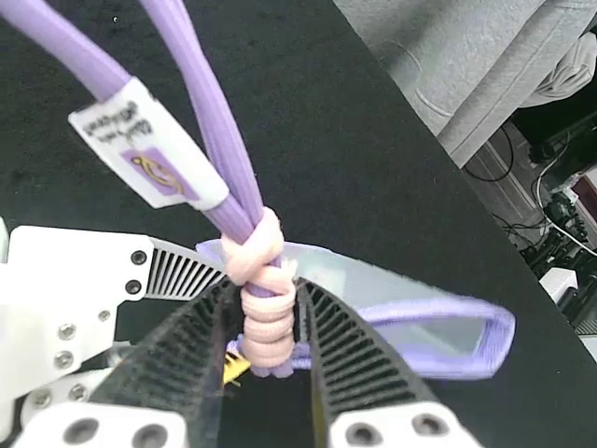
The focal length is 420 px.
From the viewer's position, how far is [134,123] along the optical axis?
0.088 metres

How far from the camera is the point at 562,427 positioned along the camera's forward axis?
397 millimetres

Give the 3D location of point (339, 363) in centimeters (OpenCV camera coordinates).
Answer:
(1.0, 3.2, 9.3)

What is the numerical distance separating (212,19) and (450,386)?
411mm

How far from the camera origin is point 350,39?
46.4cm

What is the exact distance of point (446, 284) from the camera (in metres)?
0.409

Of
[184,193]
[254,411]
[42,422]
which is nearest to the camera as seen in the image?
[42,422]

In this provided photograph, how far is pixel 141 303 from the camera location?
324mm

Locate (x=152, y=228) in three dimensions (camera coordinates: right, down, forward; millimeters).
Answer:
(-114, 8, 343)

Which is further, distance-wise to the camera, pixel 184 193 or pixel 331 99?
pixel 331 99

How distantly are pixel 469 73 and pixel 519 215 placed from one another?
85.1 centimetres

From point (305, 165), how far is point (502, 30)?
0.304 metres

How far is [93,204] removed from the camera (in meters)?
0.336

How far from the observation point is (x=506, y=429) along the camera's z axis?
1.251 ft

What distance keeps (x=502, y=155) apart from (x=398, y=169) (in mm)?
1050

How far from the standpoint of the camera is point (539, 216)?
1253 mm

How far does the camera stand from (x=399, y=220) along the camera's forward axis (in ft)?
1.364

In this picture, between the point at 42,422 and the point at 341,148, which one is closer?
the point at 42,422

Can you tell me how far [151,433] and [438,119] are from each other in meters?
0.579

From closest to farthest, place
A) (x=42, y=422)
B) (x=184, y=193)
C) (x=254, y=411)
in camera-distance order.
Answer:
(x=42, y=422)
(x=184, y=193)
(x=254, y=411)

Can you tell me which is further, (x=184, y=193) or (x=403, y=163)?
(x=403, y=163)

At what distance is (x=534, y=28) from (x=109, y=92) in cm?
55.4

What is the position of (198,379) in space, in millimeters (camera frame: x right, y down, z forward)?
(-19, 33, 87)
